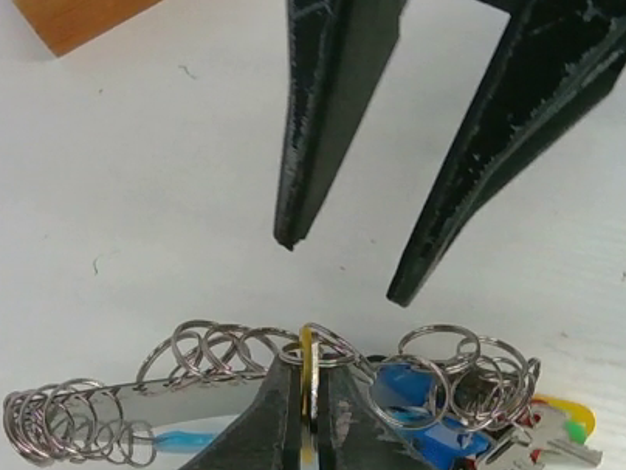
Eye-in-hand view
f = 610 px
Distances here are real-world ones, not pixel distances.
Query: From the point at <578, 467>, how far is the point at <79, 87>?
Result: approximately 35.8 centimeters
Query: Depth reading at the point at <225, 2>?
Result: approximately 40.7 centimeters
Query: 20 centimeters — is the point at <174, 314> closer than that to the camera?
Result: no
